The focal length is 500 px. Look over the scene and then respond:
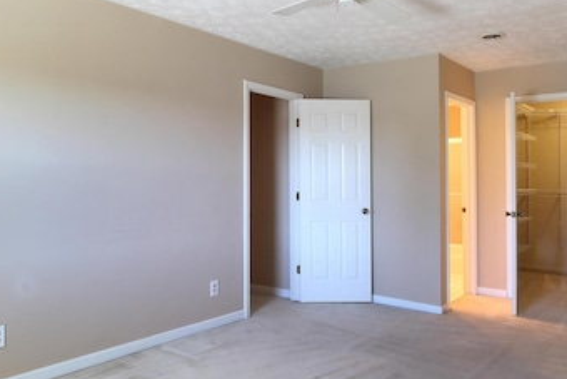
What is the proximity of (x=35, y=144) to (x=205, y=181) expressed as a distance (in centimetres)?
134

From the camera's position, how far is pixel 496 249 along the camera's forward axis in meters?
5.17

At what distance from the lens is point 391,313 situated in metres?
4.58

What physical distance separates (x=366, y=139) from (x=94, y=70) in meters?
2.60

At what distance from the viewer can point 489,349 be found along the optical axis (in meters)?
3.53

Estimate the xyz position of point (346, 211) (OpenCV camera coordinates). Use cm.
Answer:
(64, 22, 501)

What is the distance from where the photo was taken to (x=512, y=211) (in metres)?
4.39

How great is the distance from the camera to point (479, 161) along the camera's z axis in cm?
524

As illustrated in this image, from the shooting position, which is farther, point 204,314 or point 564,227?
point 564,227

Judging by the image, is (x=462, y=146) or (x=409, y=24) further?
(x=462, y=146)

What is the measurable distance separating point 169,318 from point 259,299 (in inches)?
56.8

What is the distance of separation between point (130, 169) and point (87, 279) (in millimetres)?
801

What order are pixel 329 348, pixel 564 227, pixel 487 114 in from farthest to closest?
1. pixel 564 227
2. pixel 487 114
3. pixel 329 348

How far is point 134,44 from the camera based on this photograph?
3.69 metres

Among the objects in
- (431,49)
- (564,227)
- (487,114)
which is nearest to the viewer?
(431,49)

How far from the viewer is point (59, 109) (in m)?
3.30

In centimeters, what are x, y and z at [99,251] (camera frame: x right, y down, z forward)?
(-122, 42, 351)

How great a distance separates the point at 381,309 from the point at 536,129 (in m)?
3.70

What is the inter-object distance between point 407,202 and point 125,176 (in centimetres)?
259

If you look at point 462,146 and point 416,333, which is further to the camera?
point 462,146

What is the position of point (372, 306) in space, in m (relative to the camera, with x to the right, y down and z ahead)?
(0.88, 1.14, 4.84)

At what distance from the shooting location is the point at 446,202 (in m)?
4.70

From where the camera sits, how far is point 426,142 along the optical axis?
15.3 ft
